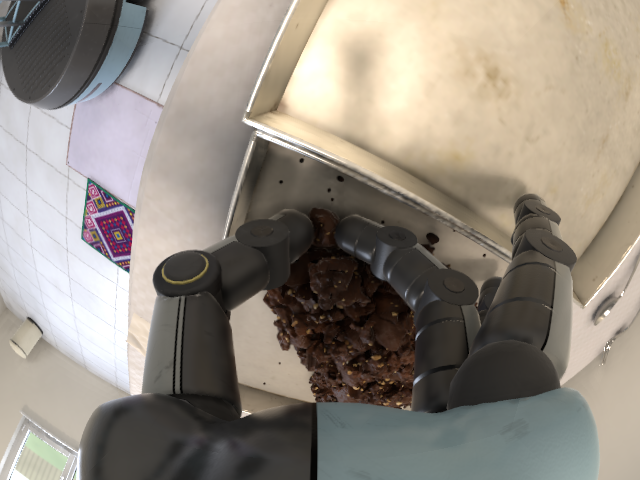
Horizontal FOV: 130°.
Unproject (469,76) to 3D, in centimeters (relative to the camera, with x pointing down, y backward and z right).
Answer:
(-8.8, -11.8, 8.0)

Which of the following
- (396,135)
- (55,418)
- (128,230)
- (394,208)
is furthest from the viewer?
(55,418)

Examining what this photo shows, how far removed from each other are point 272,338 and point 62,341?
3.039m

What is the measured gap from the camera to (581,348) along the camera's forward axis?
0.848 ft

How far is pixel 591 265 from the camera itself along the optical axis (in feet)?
0.528

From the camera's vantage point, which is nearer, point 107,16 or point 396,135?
point 396,135

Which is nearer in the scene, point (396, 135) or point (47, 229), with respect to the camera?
point (396, 135)

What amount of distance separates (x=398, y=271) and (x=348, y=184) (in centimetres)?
6.0

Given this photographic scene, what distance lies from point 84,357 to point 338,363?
2.994 m

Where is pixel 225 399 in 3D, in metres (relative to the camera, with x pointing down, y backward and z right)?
(0.043, -0.064, -0.025)

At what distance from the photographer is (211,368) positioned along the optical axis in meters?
0.069

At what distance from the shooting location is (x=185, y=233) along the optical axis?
18.1 centimetres

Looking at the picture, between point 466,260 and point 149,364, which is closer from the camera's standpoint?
point 149,364

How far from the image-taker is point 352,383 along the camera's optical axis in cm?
19.9

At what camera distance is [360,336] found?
0.166 metres

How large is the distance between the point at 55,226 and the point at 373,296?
177.2 cm

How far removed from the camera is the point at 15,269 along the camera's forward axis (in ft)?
4.365

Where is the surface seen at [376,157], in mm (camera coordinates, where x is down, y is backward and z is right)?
(-44, -144, 30)

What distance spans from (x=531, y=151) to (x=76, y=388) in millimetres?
3452

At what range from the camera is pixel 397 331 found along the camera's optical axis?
0.547 feet

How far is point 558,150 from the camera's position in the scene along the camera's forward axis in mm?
132

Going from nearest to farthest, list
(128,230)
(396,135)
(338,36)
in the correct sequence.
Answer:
(338,36) → (396,135) → (128,230)

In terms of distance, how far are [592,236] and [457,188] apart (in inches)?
6.20
